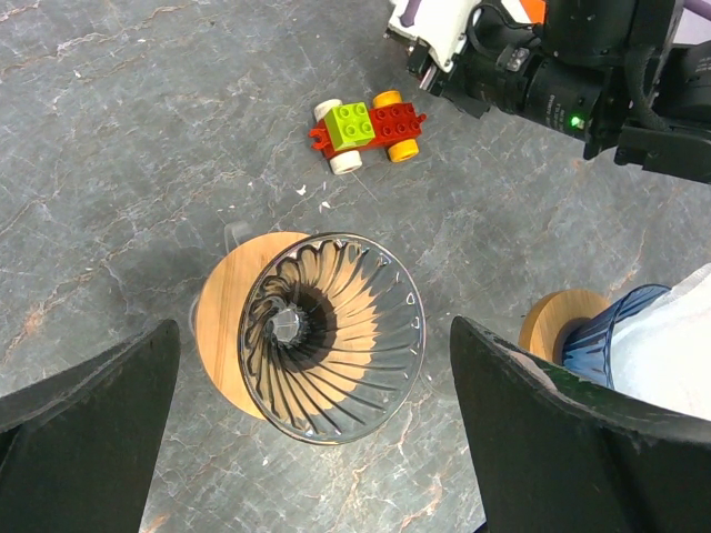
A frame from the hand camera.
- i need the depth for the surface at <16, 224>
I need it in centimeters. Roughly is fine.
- The surface at <16, 224> sits about 32 cm away.
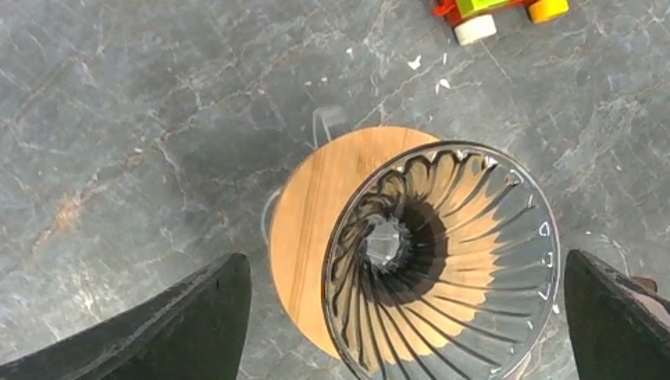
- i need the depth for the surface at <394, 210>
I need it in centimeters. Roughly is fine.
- The surface at <394, 210> sits about 30 cm away.
